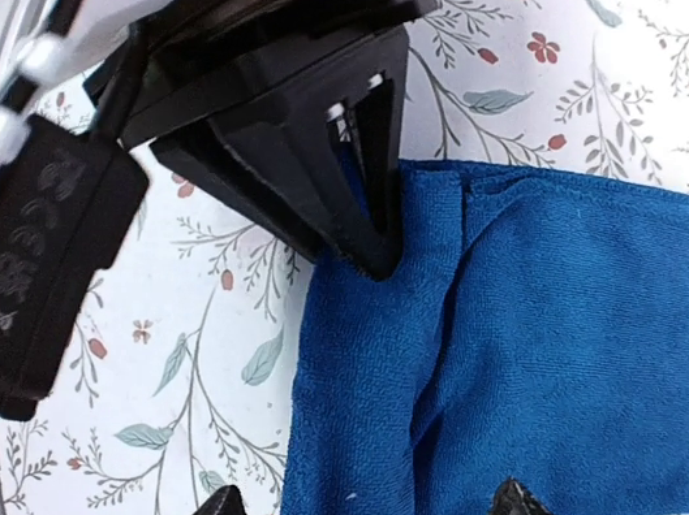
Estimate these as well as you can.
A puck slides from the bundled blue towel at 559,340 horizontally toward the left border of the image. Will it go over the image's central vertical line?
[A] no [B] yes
[B] yes
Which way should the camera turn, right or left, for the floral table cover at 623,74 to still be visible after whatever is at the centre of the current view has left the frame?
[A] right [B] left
[A] right
